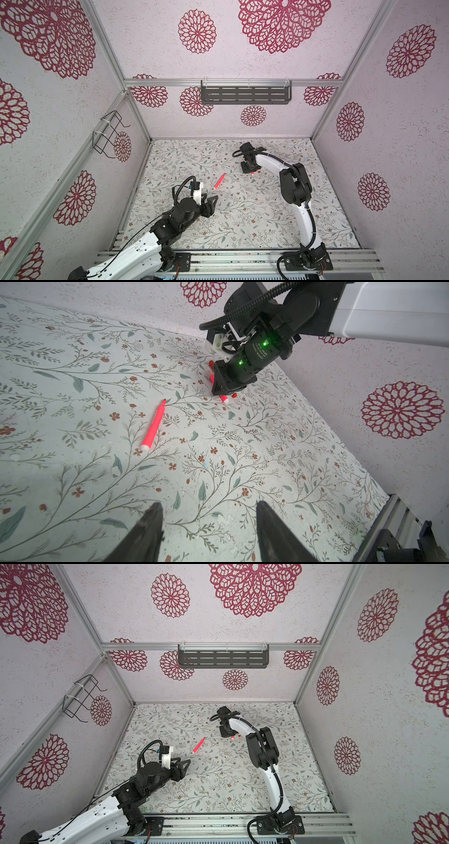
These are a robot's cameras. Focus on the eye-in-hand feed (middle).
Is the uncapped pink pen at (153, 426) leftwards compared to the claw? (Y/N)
Y
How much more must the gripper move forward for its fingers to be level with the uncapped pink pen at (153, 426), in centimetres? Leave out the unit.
19.4
